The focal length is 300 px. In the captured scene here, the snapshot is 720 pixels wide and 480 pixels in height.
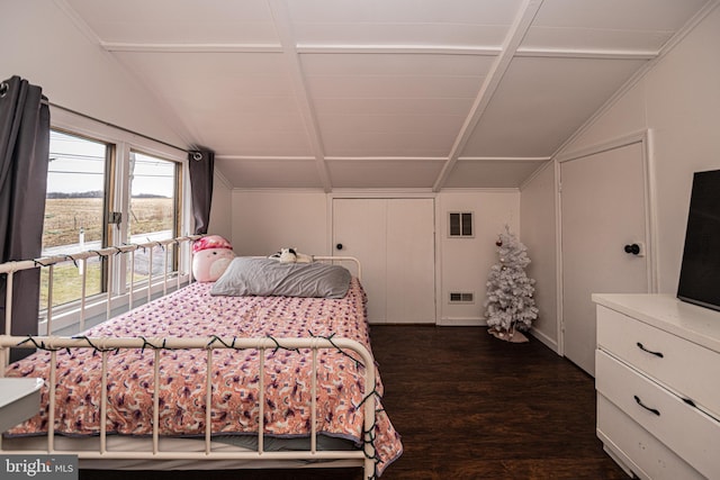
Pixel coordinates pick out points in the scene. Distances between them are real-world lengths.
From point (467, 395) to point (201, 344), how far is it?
1830 mm

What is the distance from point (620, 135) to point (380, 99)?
1709 millimetres

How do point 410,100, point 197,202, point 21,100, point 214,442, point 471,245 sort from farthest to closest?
point 471,245
point 197,202
point 410,100
point 21,100
point 214,442

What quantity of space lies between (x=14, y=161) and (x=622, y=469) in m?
3.08

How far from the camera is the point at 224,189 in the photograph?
3393mm

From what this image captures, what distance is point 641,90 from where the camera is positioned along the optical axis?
193 centimetres

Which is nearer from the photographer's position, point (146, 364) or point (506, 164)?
point (146, 364)

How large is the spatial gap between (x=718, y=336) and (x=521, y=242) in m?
2.54

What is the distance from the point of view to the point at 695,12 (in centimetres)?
157

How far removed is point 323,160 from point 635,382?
2.64 metres

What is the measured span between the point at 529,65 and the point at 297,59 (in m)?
1.46

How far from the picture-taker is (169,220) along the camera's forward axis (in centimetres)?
267

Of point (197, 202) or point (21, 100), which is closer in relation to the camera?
point (21, 100)

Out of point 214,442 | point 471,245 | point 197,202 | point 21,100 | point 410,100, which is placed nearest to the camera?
point 214,442

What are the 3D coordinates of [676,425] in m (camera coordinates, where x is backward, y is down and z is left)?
(-1.12, 0.70, -1.19)

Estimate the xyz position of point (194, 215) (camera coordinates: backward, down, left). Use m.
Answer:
(-2.77, -0.23, 1.54)

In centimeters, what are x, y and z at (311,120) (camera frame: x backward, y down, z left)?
(-232, -93, 38)

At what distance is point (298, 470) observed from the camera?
141 cm

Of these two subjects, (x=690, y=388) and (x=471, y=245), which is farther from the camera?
(x=471, y=245)

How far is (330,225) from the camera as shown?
359cm

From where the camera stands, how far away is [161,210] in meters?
2.55

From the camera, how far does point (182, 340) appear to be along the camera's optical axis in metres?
0.89

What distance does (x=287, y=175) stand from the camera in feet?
10.8
